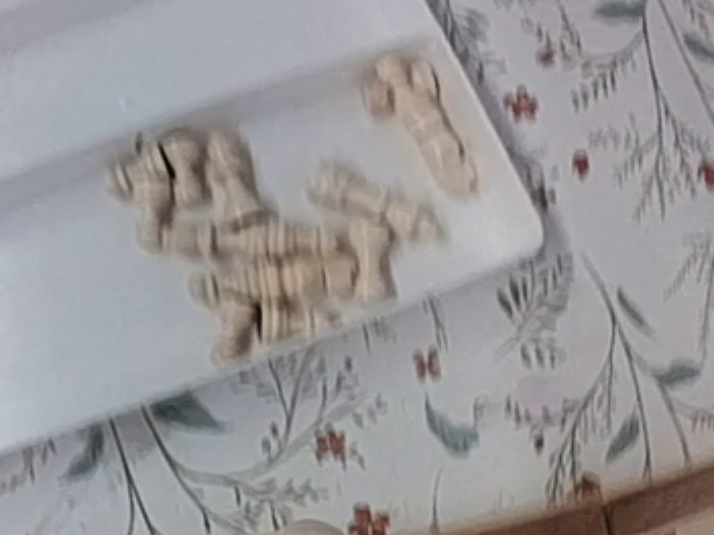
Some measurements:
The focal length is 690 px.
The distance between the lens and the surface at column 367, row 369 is 10.8 in.
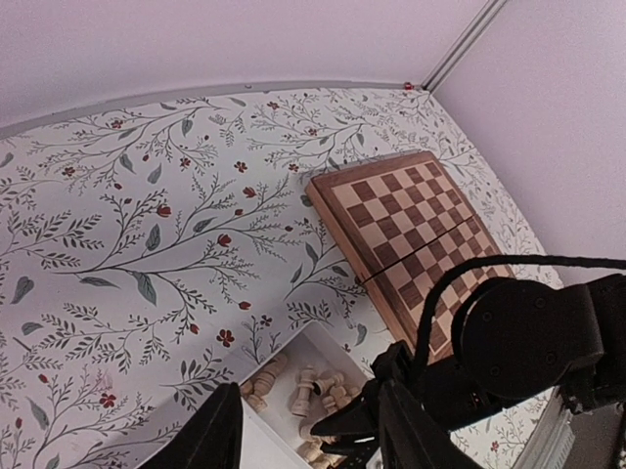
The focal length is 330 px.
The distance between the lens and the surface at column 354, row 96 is 24.0 in.
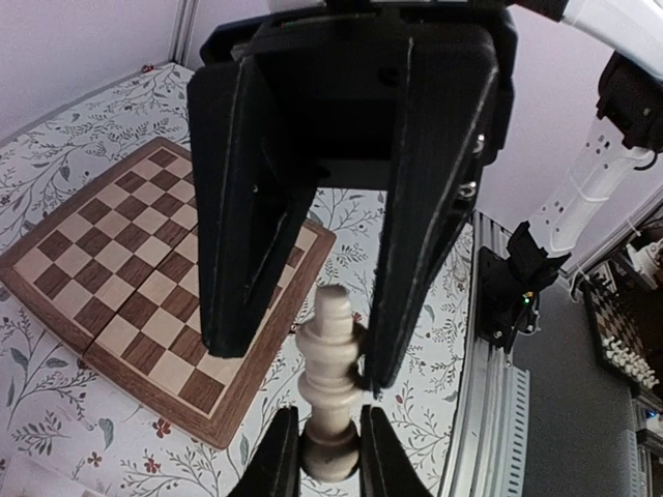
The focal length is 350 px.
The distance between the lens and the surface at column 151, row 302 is 11.6 in.
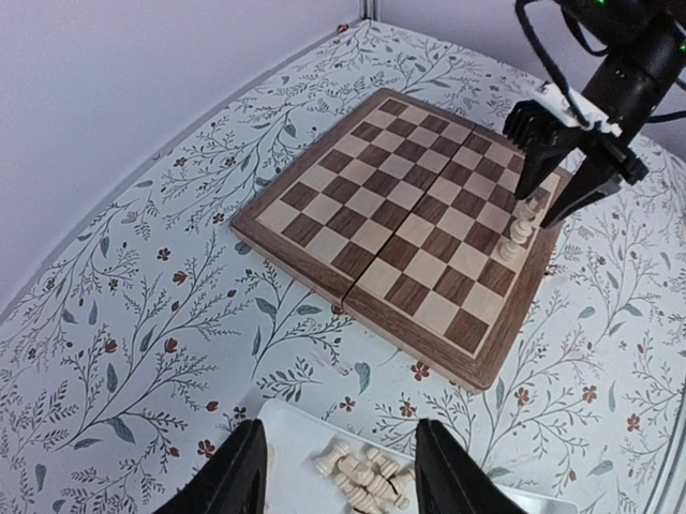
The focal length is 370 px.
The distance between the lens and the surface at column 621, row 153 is 7.9 in.
